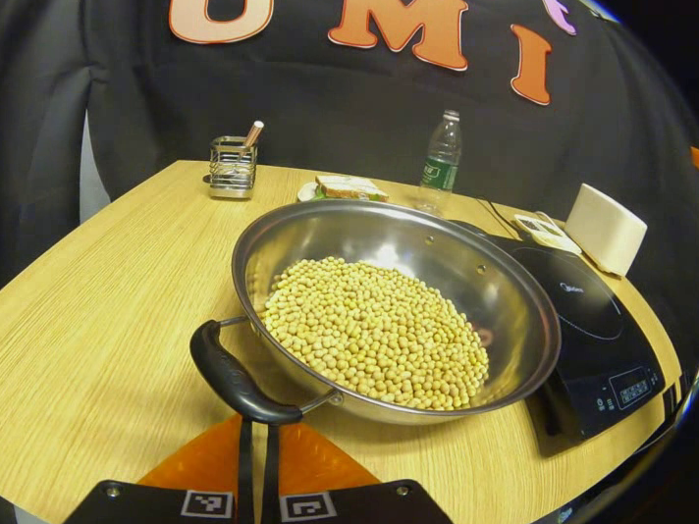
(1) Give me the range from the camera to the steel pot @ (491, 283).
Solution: 306 millimeters
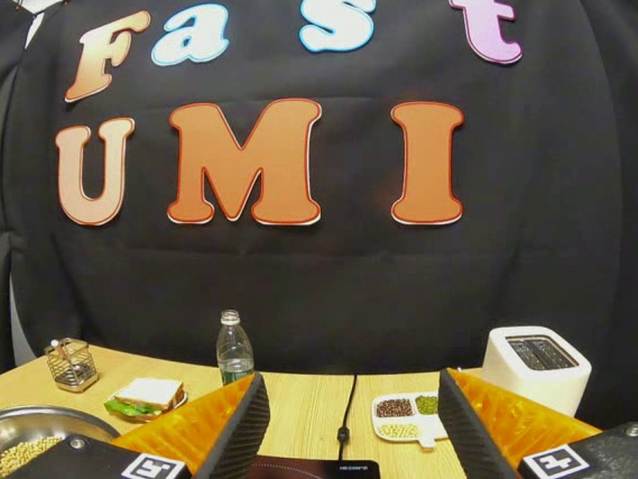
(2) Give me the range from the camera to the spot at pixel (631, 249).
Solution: 638 millimeters
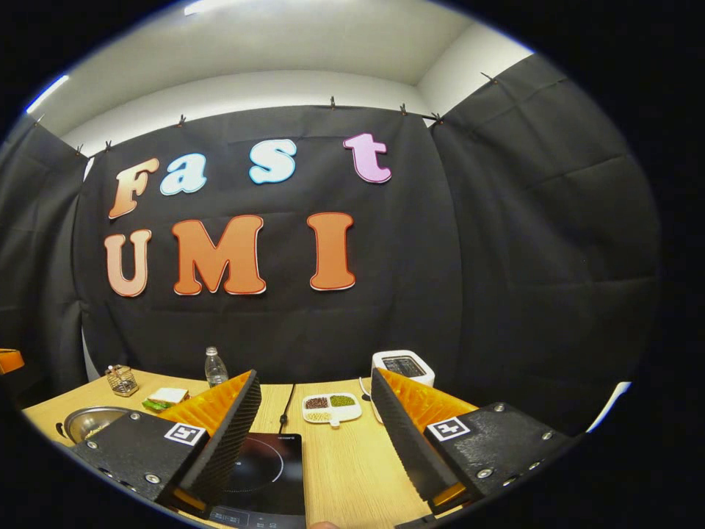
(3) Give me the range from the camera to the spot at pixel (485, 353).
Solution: 745 millimeters
